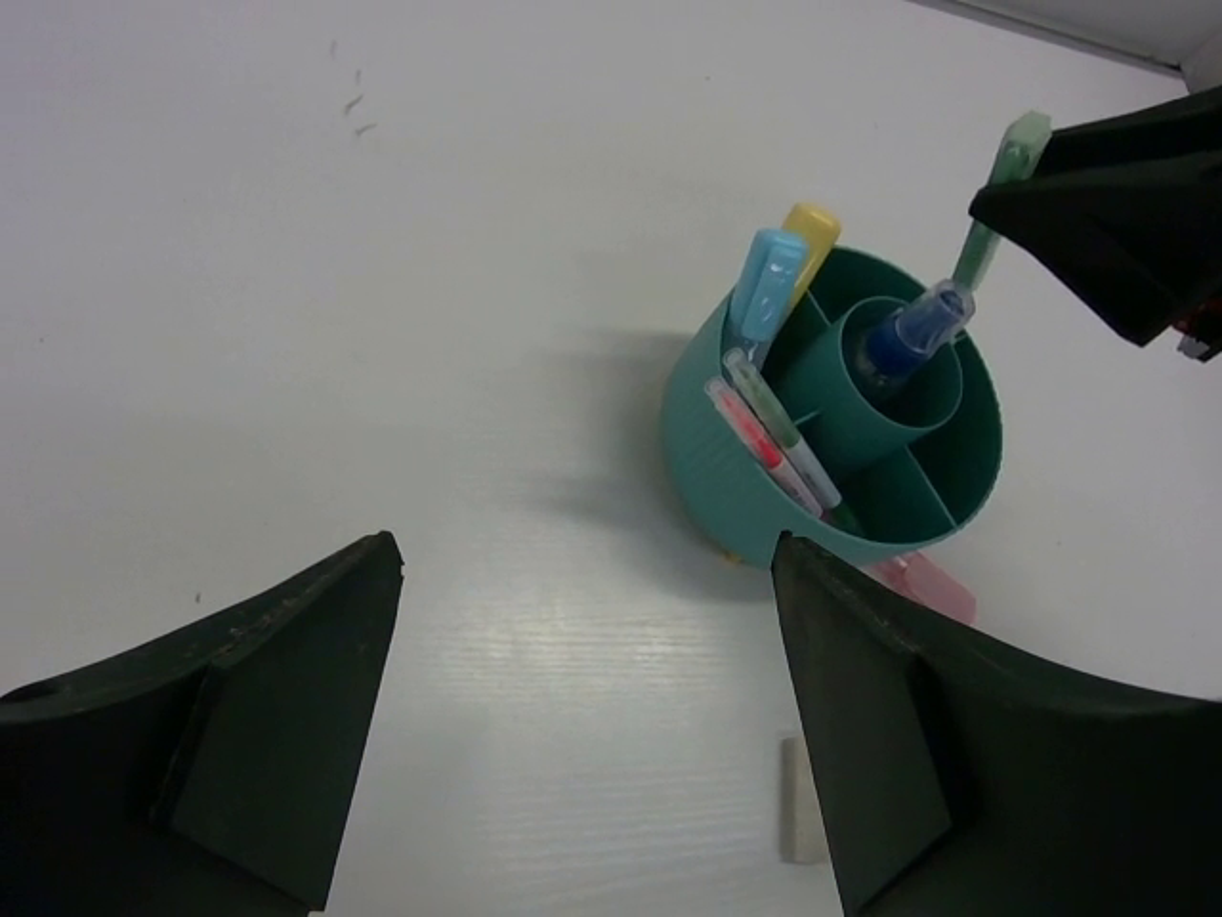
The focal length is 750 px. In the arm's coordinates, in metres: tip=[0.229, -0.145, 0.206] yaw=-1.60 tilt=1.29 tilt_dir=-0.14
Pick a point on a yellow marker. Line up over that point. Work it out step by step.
Yellow marker: at (808, 220)
Going straight down, the gripper lands at: (444, 674)
Offset right in the picture ~ 0.118 m
Offset up in the picture ~ 0.172 m
Picture right, in the arm's axes = (cos(yaw), sin(yaw)) = (cos(-1.60), sin(-1.60)) = (-0.029, -1.000)
Picture up, in the arm's axes = (-sin(yaw), cos(yaw)) = (1.000, -0.029)
Move = offset right * picture right + offset up * picture up = 0.118 * (-0.029, -1.000) + 0.172 * (1.000, -0.029) = (0.169, -0.123) m
Target = tip + move = (0.229, -0.145) + (0.169, -0.123) = (0.398, -0.268) m
Length of the move = sqrt(0.169**2 + (-0.123)**2) = 0.209 m
Lined up already (within 0.02 m)? 0.209 >= 0.02, so no
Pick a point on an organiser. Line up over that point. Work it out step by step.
Organiser: at (913, 491)
Going straight down, the gripper lands at: (444, 674)
Offset right in the picture ~ 0.188 m
Offset up in the picture ~ 0.074 m
Picture right, in the arm's axes = (cos(yaw), sin(yaw)) = (cos(-1.60), sin(-1.60)) = (-0.029, -1.000)
Picture up, in the arm's axes = (-sin(yaw), cos(yaw)) = (1.000, -0.029)
Move = offset right * picture right + offset up * picture up = 0.188 * (-0.029, -1.000) + 0.074 * (1.000, -0.029) = (0.069, -0.190) m
Target = tip + move = (0.229, -0.145) + (0.069, -0.190) = (0.298, -0.335) m
Length of the move = sqrt(0.069**2 + (-0.190)**2) = 0.202 m
Lined up already (within 0.02 m)? 0.202 >= 0.02, so no
